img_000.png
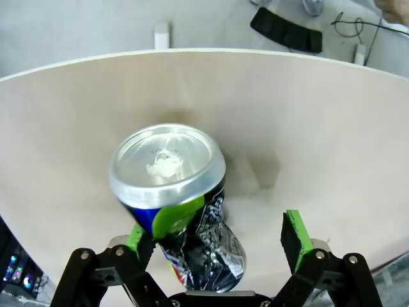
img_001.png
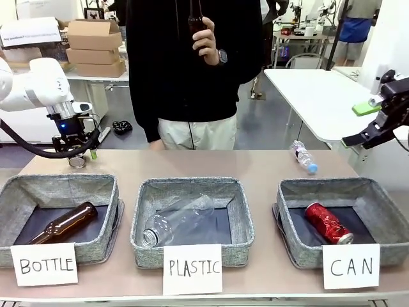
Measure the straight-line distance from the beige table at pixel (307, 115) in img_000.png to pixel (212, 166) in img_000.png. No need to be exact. roughly 68 mm
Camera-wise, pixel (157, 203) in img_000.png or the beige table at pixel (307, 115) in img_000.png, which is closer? pixel (157, 203) in img_000.png
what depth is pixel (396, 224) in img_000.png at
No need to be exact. roughly 219 mm
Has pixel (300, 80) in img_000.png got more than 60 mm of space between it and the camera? yes
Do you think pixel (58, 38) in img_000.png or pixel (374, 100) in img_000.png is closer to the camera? pixel (374, 100) in img_000.png
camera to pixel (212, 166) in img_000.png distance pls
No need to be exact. roughly 97 mm
